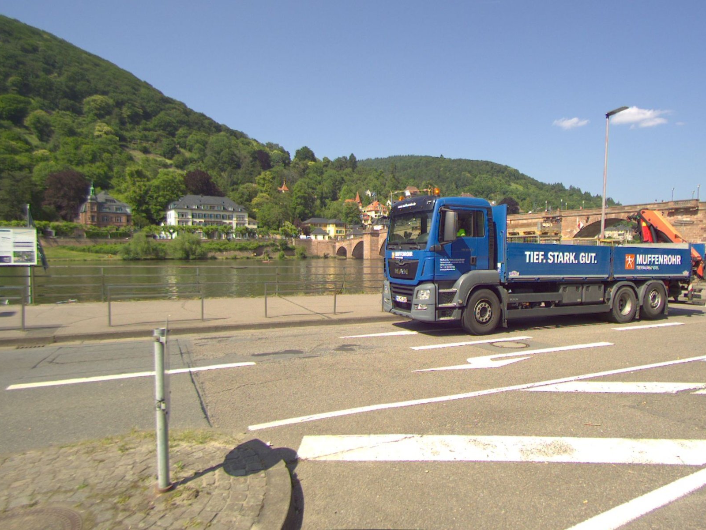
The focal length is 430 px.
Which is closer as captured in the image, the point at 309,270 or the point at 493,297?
the point at 493,297

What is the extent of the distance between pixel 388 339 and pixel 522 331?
309cm

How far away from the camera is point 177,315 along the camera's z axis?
11.2m

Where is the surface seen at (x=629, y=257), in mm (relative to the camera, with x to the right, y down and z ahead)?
(7785, -205, 11786)

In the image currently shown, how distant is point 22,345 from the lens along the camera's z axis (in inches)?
340

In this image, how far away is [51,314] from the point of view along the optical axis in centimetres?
1103

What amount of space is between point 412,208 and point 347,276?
732cm

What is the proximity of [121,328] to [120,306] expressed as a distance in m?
3.22

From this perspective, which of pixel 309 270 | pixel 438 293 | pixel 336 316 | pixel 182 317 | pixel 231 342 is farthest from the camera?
pixel 309 270

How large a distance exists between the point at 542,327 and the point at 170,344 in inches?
315

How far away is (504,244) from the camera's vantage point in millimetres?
9954

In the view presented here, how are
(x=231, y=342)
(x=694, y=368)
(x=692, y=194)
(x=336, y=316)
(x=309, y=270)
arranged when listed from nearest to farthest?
(x=694, y=368) → (x=231, y=342) → (x=336, y=316) → (x=309, y=270) → (x=692, y=194)

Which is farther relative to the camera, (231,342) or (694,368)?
(231,342)

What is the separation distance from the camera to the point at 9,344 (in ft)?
28.6

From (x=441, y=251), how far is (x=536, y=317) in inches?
162

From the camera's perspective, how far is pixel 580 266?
1102cm

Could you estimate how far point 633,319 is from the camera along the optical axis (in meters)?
11.2

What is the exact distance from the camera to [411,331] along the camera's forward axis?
31.4ft

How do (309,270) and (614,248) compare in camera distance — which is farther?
(309,270)

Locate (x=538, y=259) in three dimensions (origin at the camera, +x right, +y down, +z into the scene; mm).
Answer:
(4541, -124, 10375)

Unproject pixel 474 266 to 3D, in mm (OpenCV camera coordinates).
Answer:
(2724, 41, 9608)

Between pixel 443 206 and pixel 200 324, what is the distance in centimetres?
605

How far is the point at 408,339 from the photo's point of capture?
875 centimetres
